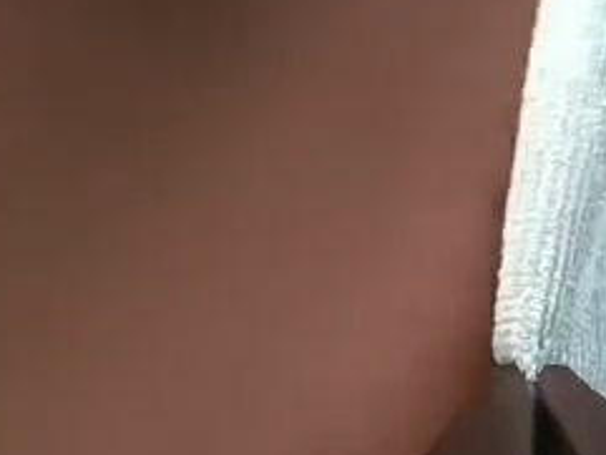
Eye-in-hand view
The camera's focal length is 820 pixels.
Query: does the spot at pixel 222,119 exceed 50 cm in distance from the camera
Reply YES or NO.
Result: NO.
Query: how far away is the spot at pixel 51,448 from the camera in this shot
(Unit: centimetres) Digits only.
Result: 22.1
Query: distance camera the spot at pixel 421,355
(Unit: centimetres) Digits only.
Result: 20.9
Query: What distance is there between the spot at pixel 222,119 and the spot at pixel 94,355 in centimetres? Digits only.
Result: 7.2
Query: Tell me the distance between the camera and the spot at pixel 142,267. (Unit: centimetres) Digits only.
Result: 22.9
